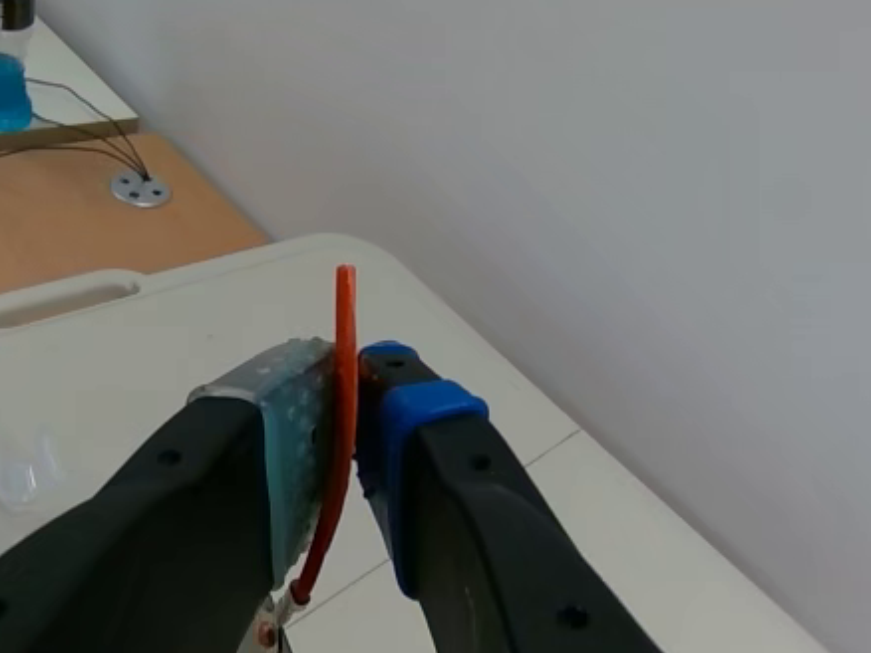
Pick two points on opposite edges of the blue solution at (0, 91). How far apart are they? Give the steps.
Actual size ≈ 9.0 cm
Endpoints: (0, 54), (0, 130)
Apparent size = 130 − 54 = 76 px
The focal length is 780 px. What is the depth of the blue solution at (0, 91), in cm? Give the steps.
Depth = focal length × actual size ÷ apparent size = 780 × 9.0 ÷ 76 = 92.4 cm
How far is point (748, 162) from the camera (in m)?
0.59
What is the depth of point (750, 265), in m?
0.61
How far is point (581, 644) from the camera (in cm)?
6.2
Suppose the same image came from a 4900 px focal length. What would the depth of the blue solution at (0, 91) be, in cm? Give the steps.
Depth = focal length × actual size ÷ apparent size = 4900 × 9.0 ÷ 76 = 580.3 cm
